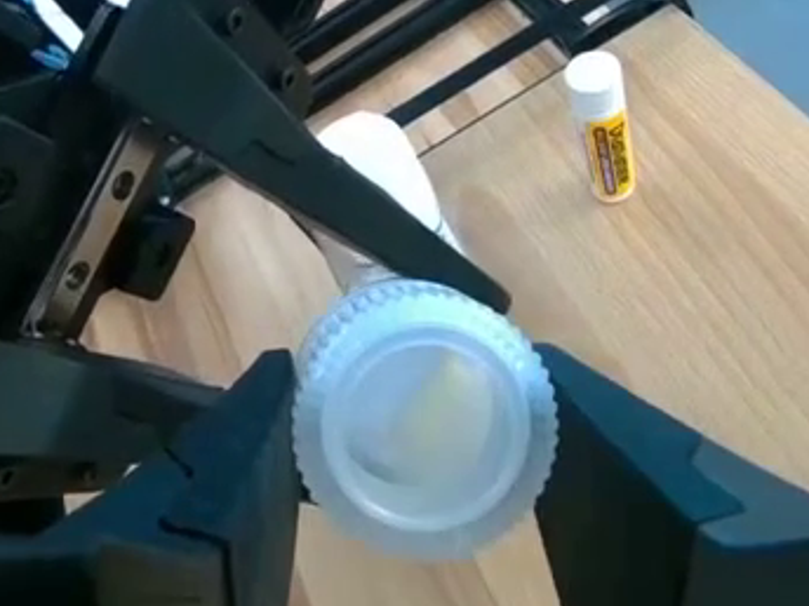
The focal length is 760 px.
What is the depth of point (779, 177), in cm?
28.7
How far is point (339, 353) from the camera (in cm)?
9.3
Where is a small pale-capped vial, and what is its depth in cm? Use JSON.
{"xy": [596, 76], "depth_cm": 25.5}
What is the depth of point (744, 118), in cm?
30.4
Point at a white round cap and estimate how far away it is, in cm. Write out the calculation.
Pixel: (424, 400)
Endpoints: (425, 283), (425, 557)
Apparent span = 557 - 283 = 274 px
True span ≈ 3.4 cm
Distance = focal length · true span / apparent span = 760 · 3.4 / 274 = 9.4 cm
